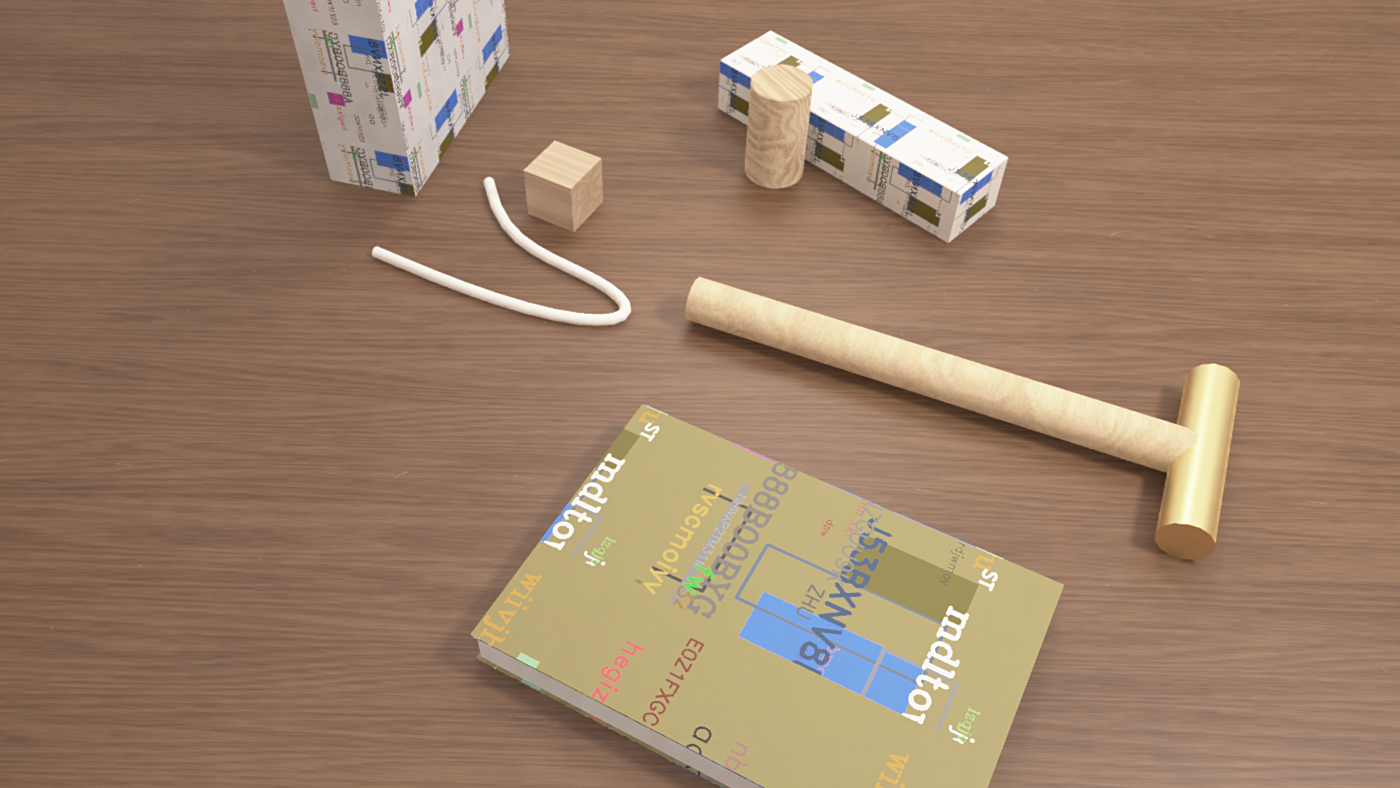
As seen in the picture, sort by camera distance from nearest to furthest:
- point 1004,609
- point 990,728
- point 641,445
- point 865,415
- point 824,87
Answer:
point 990,728, point 1004,609, point 641,445, point 865,415, point 824,87

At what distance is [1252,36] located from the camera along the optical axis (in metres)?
0.87

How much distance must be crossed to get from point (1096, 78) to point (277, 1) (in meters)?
0.60

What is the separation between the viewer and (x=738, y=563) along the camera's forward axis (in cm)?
53.1

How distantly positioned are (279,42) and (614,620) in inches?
21.20

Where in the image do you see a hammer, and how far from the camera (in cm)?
(1017,402), 59.9 cm

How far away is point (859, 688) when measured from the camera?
49.2 cm

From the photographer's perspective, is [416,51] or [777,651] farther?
[416,51]

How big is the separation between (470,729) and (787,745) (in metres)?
0.14

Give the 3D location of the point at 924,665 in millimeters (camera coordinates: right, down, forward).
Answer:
(96, 116, 500)

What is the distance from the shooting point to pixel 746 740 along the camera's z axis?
1.562 feet

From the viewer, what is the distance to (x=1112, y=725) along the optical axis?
508mm

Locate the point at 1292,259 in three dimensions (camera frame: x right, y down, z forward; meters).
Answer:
(0.358, -0.081, 0.708)

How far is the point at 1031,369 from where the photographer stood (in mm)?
643

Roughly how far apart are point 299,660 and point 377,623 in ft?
0.12

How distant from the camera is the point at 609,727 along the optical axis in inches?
19.68

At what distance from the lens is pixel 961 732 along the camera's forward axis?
1.577ft

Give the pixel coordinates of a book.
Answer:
(769, 622)

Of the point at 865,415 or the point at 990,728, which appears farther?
the point at 865,415
